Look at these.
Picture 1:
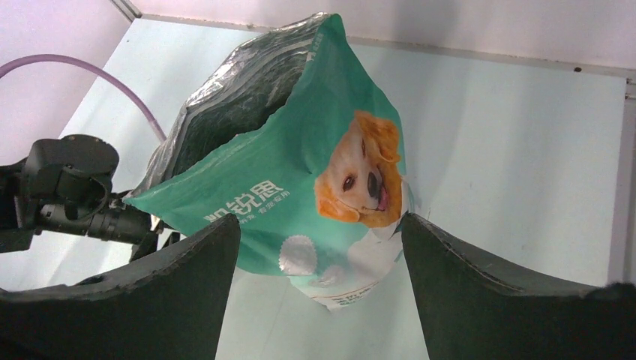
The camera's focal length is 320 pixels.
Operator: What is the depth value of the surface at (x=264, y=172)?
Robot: About 0.218 m
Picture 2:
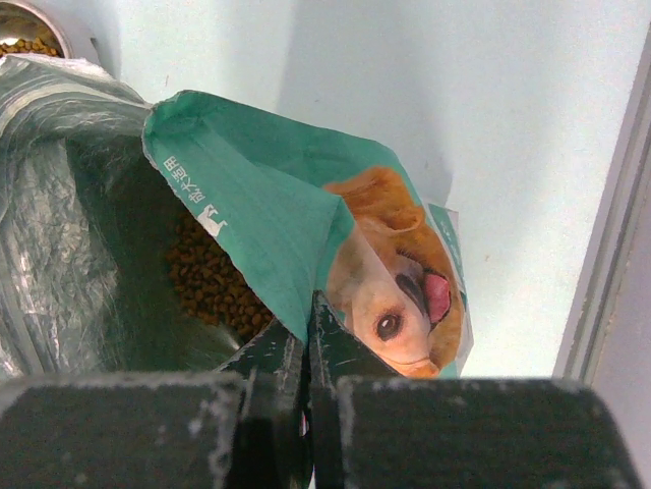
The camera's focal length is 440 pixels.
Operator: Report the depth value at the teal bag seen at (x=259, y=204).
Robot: About 0.123 m
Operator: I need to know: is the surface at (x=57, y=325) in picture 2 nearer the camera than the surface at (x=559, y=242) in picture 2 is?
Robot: Yep
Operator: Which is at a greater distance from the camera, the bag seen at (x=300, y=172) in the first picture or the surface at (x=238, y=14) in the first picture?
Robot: The surface at (x=238, y=14) in the first picture
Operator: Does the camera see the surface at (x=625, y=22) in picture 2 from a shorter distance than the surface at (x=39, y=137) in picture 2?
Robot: Nope
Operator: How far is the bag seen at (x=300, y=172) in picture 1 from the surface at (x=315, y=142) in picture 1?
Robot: About 0.025 m
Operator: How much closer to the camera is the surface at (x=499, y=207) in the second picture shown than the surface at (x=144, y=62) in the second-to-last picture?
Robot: 0.326 m
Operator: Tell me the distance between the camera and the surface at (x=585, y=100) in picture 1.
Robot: About 0.529 m
